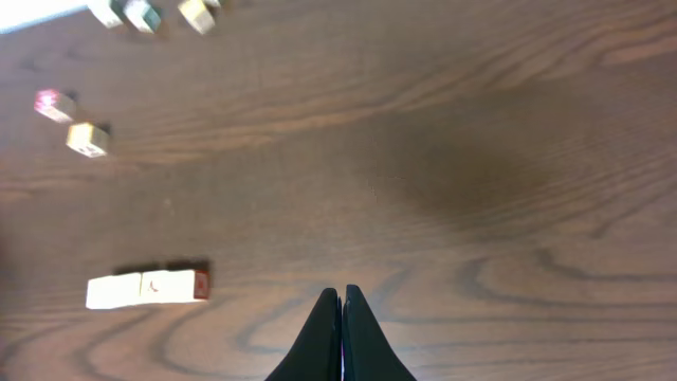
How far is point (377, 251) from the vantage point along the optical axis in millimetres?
354

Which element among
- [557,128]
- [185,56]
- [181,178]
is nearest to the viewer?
[557,128]

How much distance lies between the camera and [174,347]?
36.2 cm

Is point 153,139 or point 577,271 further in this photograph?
point 153,139

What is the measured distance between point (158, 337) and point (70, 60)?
0.473 meters

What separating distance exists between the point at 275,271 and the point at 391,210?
0.140m

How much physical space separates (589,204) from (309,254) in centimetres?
28.1

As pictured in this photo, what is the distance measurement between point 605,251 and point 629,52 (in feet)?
0.743

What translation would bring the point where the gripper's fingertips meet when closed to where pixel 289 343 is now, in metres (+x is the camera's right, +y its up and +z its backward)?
(-0.046, -0.119, -0.246)

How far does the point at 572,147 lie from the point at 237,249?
1.220ft

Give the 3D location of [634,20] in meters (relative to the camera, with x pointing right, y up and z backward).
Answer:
(0.336, 0.189, -0.383)

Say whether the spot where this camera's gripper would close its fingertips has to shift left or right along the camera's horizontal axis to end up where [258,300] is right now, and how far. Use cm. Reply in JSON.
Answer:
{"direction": "left", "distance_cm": 8.1}

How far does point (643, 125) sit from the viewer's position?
0.343 metres

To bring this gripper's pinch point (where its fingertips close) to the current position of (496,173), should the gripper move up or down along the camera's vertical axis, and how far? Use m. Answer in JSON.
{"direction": "up", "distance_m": 0.051}

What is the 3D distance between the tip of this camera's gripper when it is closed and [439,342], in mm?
264

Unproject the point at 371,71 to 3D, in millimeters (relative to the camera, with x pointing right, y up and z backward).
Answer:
(46, 147, -429)

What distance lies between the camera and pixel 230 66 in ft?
1.568

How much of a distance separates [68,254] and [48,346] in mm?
105

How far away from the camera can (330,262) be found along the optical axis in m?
0.359

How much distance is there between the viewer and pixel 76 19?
1.905 ft

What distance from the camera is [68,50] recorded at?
0.559 metres

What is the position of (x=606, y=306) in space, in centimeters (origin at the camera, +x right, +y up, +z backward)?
(23.9, -10.3, -29.9)

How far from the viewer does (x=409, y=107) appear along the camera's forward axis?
402mm

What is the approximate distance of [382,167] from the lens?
0.383 meters

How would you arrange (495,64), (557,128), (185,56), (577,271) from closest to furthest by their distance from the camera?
(577,271) → (557,128) → (495,64) → (185,56)

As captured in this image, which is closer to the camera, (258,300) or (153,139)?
(258,300)

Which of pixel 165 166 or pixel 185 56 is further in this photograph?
pixel 185 56
